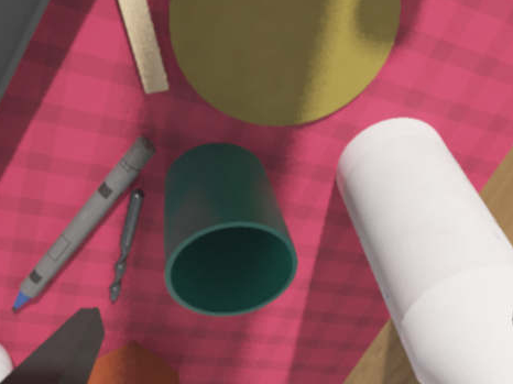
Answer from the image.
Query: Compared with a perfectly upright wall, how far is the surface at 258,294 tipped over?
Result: 2 deg
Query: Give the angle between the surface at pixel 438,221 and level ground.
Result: 90 deg
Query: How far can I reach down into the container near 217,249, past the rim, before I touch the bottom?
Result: 0.06 meters
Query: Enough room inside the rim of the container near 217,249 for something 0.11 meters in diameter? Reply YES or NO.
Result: NO
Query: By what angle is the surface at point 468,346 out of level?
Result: 64 deg
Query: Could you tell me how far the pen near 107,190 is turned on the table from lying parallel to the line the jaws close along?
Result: 46 deg
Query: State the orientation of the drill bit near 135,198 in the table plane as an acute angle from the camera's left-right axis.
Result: 72 deg
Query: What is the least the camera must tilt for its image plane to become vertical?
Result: 50 deg
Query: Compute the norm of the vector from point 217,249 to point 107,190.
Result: 0.06 meters
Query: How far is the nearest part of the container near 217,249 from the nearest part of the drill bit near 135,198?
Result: 0.01 meters
